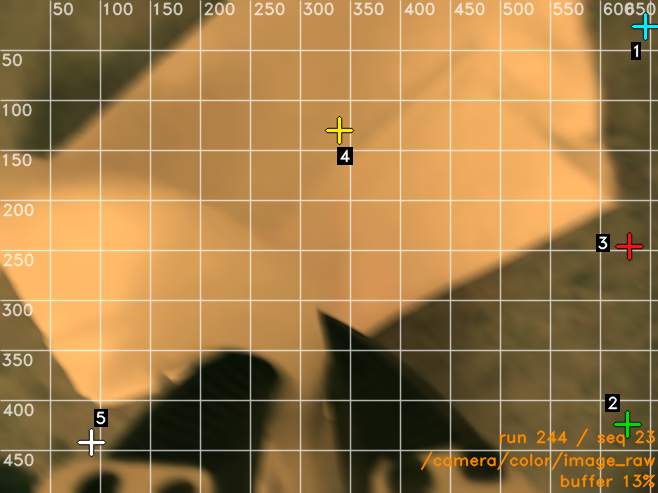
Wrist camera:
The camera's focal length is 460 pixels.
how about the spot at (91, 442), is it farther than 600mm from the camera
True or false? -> false
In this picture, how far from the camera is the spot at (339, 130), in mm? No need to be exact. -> 175mm or so.
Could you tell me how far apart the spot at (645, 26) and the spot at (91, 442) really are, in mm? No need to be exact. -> I get 301mm.
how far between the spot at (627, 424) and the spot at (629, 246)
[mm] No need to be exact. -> Approximately 94mm.
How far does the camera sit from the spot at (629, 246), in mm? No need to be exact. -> I'd estimate 195mm.
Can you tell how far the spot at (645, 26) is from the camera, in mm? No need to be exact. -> Close to 167mm.
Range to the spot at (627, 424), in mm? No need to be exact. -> Its depth is about 226mm.
